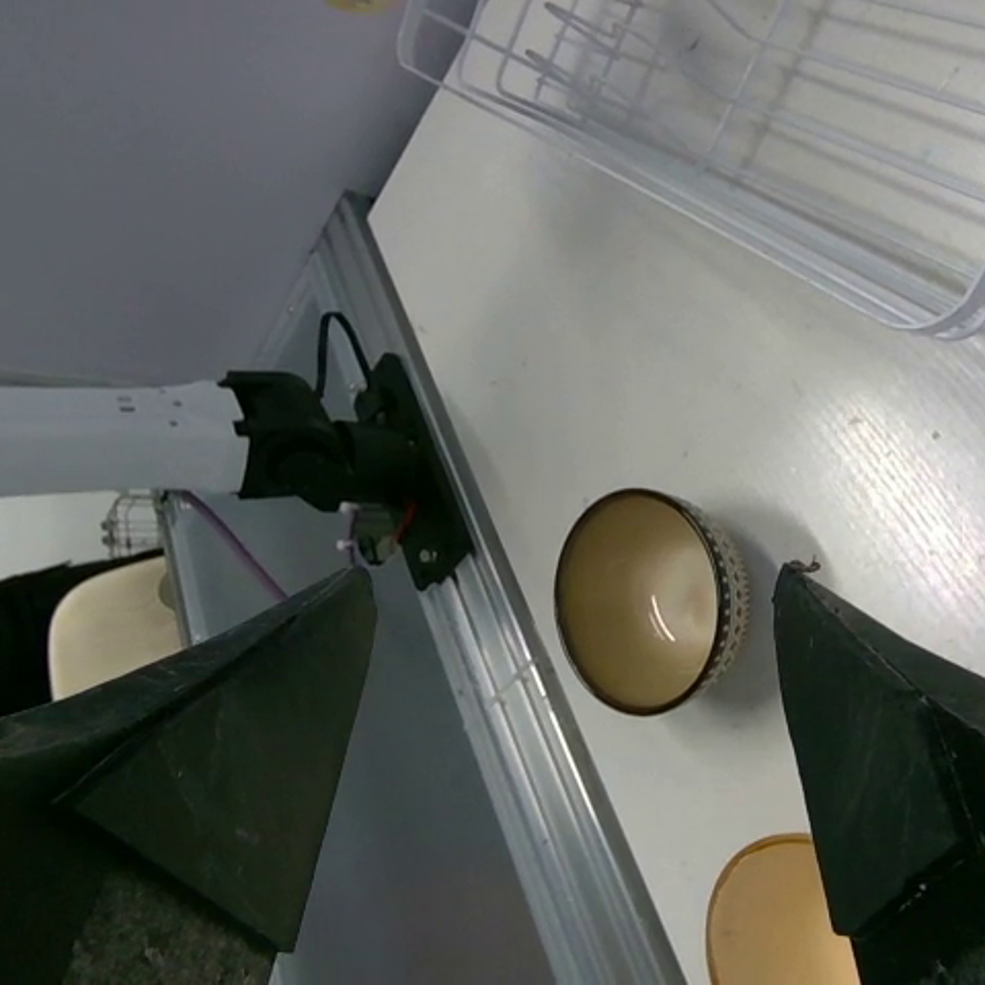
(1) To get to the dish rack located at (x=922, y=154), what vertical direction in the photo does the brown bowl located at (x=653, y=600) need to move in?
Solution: up
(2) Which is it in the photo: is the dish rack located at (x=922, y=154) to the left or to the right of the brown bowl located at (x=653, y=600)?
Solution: right
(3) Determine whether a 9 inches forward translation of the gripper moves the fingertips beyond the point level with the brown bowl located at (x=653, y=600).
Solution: yes
